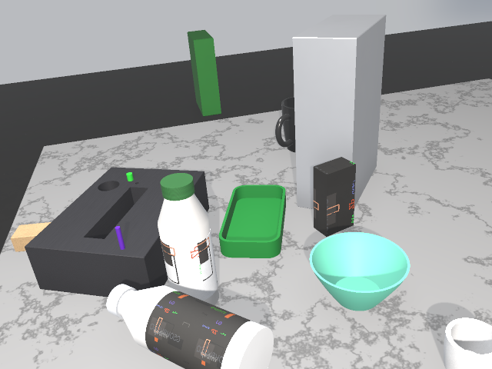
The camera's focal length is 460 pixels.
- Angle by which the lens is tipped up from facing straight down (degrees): 62
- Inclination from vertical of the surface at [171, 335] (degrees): 37
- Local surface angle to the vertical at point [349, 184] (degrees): 0
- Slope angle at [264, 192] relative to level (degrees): 90
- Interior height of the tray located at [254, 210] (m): 0.019
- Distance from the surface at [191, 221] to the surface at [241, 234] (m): 0.165
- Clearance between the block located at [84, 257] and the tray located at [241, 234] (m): 0.034
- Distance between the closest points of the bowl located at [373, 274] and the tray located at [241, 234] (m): 0.064
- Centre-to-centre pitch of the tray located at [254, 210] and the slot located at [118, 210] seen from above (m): 0.164
